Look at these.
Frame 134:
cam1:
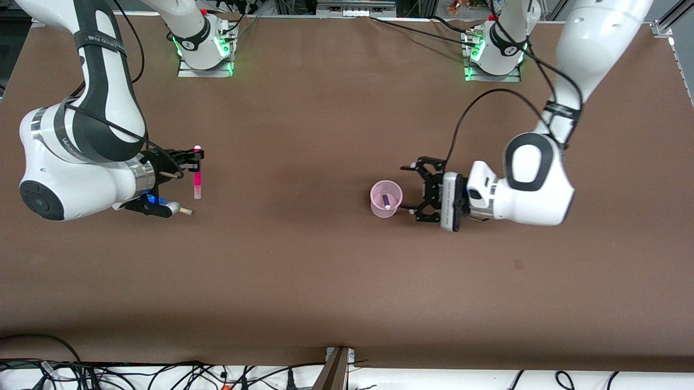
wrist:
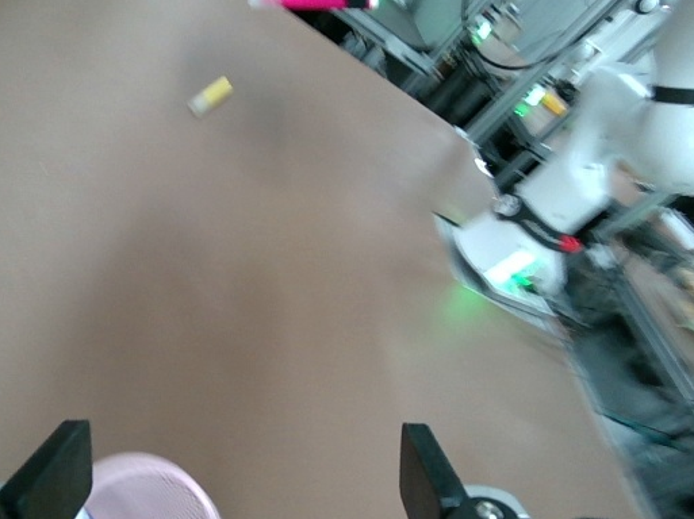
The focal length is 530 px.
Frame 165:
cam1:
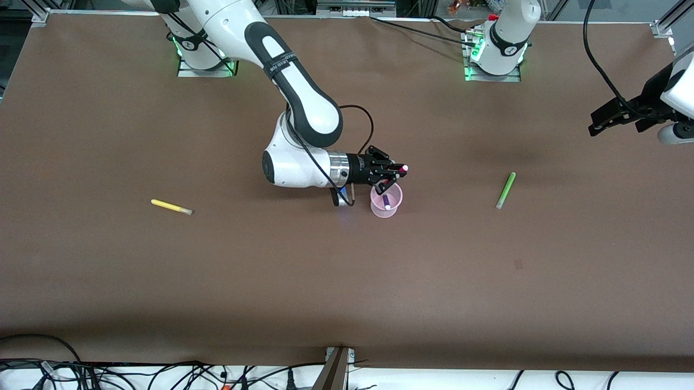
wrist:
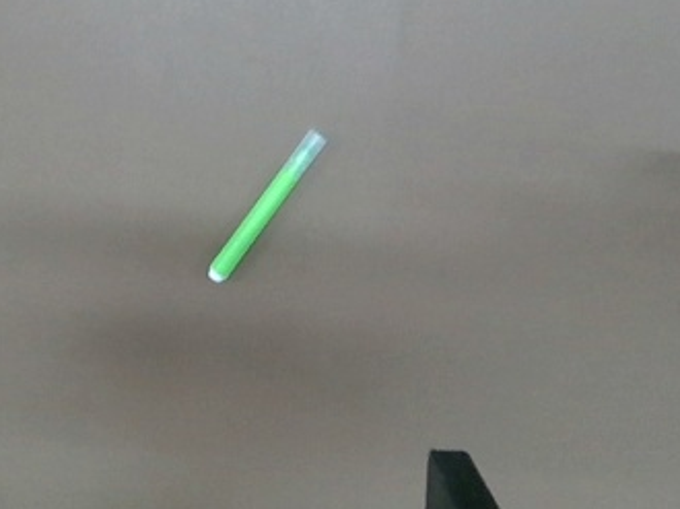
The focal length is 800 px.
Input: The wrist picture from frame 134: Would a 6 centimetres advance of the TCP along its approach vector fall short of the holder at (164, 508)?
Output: yes
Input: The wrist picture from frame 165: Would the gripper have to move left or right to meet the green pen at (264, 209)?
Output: Relative to the gripper, the green pen at (264, 209) is on the right.
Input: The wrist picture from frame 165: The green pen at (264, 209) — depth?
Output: Relative to the camera, the green pen at (264, 209) sits at a depth of 58.6 centimetres.
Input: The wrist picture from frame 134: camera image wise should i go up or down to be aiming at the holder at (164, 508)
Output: In image space, the end effector points at the holder at (164, 508) after moving down.
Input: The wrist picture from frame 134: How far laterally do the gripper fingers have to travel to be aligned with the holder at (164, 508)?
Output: With respect to the gripper tips, the lateral displacement of the holder at (164, 508) is 5.8 centimetres to the left.
